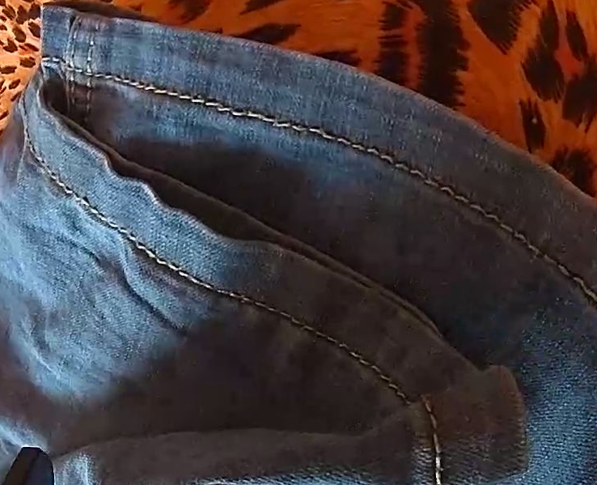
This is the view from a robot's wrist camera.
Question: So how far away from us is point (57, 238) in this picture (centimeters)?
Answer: About 13.7 centimeters

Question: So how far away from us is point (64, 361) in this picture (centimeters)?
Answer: About 14.3 centimeters

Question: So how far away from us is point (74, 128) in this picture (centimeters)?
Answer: About 12.8 centimeters

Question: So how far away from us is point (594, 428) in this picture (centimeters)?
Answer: About 8.8 centimeters

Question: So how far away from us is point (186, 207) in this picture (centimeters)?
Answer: About 11.6 centimeters

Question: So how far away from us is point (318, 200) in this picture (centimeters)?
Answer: About 11.0 centimeters

